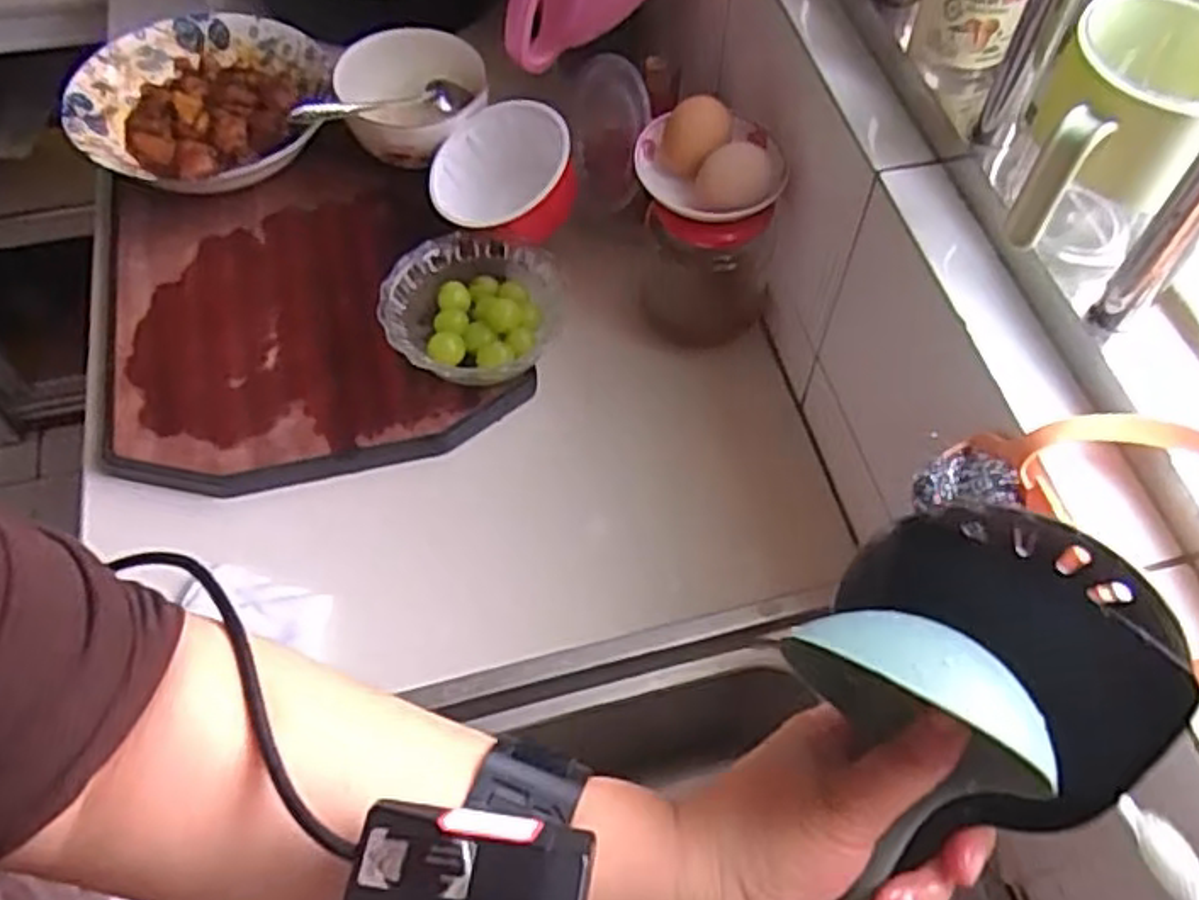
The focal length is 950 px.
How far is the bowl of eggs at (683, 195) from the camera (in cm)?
64.7
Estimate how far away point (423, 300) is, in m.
0.67
